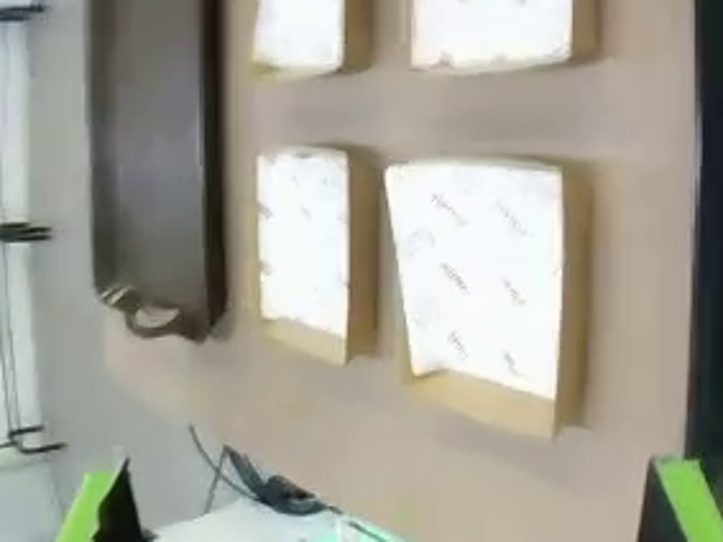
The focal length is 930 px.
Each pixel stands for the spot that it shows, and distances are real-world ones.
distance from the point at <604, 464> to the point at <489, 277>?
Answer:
12.2 centimetres
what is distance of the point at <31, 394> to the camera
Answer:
429.9 centimetres
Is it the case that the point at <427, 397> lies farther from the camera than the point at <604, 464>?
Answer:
Yep
